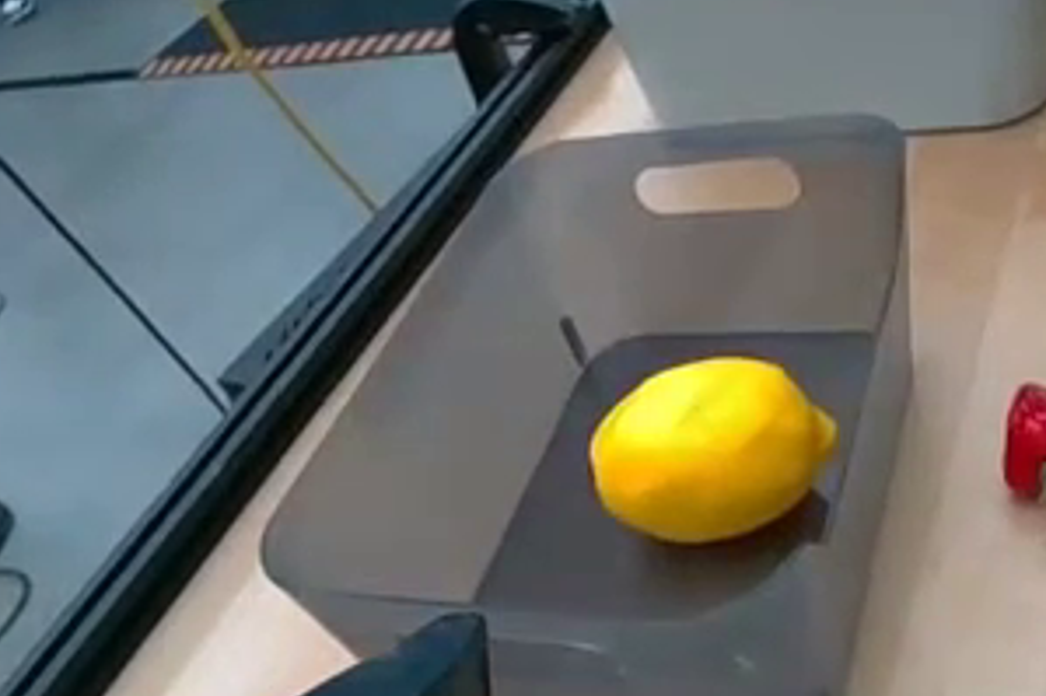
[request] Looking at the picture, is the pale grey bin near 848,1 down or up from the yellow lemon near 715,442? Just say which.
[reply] Up
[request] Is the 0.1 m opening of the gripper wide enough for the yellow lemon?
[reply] Yes
